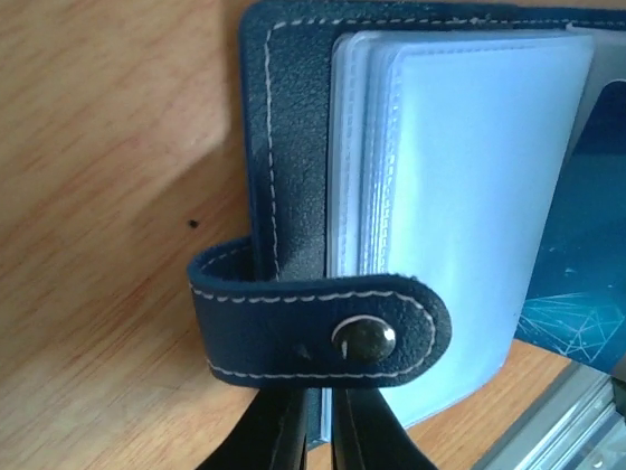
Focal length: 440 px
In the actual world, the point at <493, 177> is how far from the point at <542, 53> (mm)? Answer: 25mm
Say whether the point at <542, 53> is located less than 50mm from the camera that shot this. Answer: no
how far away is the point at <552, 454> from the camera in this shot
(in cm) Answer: 23.9cm
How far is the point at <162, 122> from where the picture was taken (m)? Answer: 0.069m
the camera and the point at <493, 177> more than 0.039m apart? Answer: yes
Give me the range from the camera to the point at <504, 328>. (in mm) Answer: 123mm
